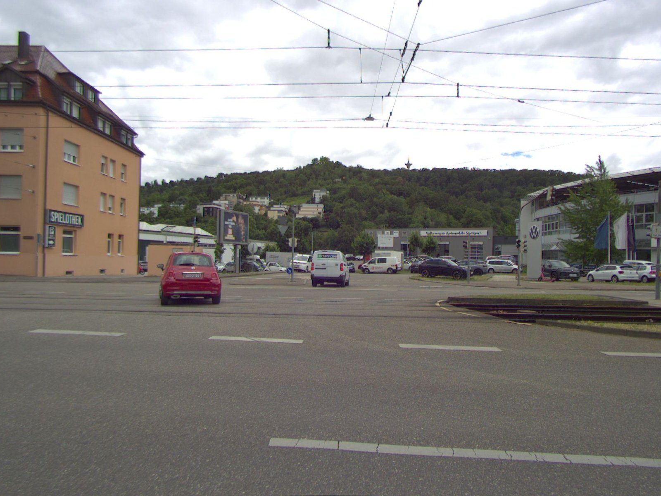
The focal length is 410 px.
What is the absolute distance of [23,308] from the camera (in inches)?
317

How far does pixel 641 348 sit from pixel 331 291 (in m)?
10.1

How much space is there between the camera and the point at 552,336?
685cm

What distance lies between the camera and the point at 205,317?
761 centimetres

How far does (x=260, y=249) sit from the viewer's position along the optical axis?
5880cm

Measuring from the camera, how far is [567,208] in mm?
51656

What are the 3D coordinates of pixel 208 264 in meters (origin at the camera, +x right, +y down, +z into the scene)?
(-3.35, 0.43, 11.12)

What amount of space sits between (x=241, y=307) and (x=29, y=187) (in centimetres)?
2733

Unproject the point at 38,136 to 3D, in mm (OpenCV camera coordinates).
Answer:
(-20557, -7516, 28666)

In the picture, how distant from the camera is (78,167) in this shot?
3303 centimetres

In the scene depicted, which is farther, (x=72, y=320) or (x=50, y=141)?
(x=50, y=141)

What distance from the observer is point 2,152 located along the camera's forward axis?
2840 cm

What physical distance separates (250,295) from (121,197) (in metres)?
32.6

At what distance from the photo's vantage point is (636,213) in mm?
57027

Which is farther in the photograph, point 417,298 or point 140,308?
point 417,298

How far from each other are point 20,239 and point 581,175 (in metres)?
59.1

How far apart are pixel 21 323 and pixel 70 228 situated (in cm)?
3067

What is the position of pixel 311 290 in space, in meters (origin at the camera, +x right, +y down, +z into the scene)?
(-0.75, 1.57, 15.66)

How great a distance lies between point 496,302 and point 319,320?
7.16 meters

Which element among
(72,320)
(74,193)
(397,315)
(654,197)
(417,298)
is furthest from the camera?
(654,197)

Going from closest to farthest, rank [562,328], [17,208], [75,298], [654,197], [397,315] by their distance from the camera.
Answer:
[562,328], [397,315], [75,298], [17,208], [654,197]

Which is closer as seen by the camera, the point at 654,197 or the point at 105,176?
the point at 105,176

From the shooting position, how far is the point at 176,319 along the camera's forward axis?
7.32 m
